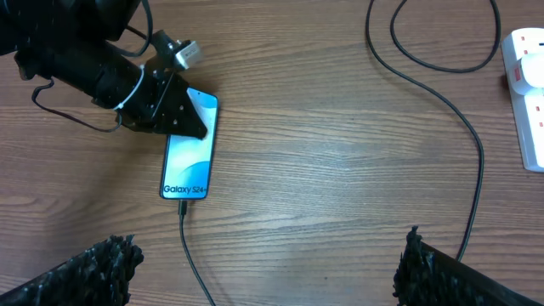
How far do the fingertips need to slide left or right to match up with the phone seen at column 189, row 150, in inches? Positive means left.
+4.6
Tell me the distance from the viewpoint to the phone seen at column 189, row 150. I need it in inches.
15.7
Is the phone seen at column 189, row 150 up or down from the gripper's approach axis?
down
